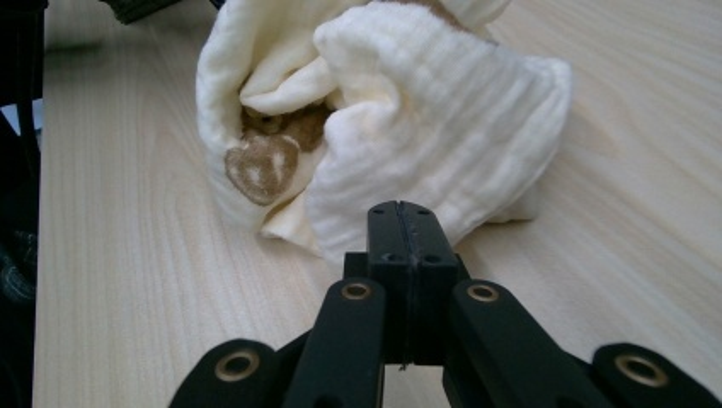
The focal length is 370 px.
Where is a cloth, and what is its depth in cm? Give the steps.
Location: (450, 106)
Opposite edges: (200, 131), (559, 131)
Size in pixels = 559 − 200 = 359 px
Actual size ≈ 12.1 cm
Depth = focal length × actual size ÷ size in pixels = 370 × 12.1 ÷ 359 = 12.5 cm
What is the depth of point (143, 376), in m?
0.13
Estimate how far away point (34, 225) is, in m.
0.22
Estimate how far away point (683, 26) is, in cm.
17.8
